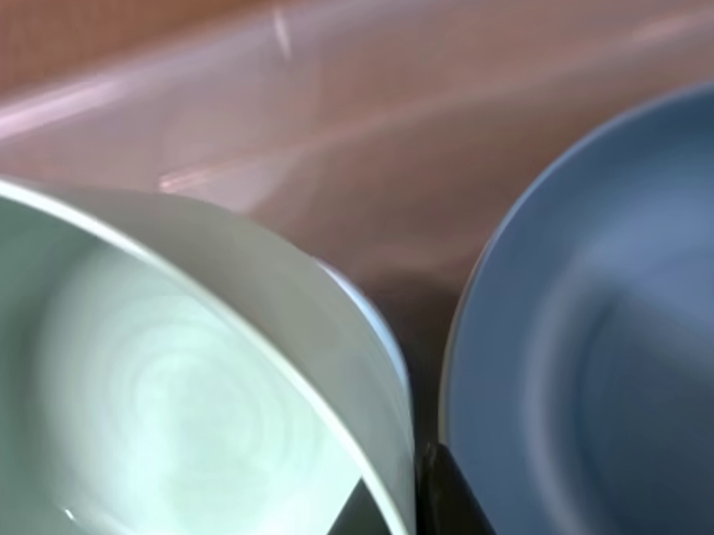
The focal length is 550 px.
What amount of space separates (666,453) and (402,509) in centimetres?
15.9

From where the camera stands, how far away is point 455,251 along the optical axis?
237mm

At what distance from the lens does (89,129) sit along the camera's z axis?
0.294 metres

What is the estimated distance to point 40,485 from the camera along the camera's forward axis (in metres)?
0.124

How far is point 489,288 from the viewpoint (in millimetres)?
174

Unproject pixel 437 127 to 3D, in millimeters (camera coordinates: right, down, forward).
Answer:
(38, -65, 250)

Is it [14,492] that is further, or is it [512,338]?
[512,338]

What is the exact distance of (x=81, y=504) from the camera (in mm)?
125

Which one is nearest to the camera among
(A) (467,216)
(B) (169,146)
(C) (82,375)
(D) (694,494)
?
(C) (82,375)

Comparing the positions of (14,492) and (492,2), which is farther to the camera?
(492,2)

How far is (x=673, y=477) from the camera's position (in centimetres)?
17.9

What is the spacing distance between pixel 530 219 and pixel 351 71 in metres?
0.134

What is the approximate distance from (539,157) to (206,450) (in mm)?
186

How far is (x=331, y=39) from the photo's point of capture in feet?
0.892

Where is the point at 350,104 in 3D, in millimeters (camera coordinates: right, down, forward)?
(-2, -78, 263)

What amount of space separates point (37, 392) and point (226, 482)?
45 millimetres

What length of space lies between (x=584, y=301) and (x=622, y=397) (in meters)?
0.037

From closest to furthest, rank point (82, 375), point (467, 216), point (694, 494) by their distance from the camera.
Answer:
1. point (82, 375)
2. point (694, 494)
3. point (467, 216)

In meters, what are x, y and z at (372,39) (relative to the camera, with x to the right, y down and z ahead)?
(0.008, -0.111, 0.267)

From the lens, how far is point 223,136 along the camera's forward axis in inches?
10.84

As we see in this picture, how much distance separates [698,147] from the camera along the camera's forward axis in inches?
6.70

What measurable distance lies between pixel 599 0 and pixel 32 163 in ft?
0.960

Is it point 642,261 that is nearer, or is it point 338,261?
point 642,261
